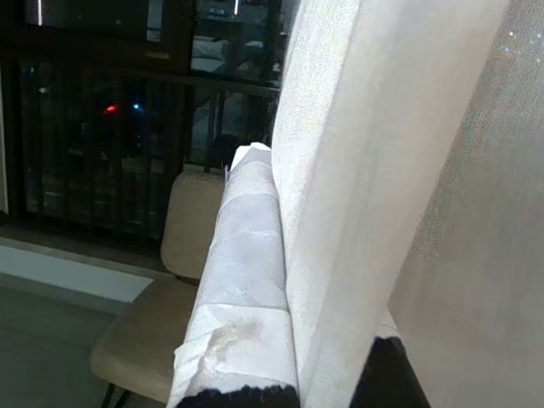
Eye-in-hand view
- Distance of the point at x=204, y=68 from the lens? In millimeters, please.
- About 1804 mm.
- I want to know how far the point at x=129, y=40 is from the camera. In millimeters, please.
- About 1795 mm.
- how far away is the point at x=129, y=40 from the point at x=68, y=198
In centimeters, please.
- About 72.3 cm.
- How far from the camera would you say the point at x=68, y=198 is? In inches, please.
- About 82.6 in.
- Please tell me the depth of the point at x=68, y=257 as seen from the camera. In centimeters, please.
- About 203.0 cm.
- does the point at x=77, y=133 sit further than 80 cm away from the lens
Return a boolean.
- True
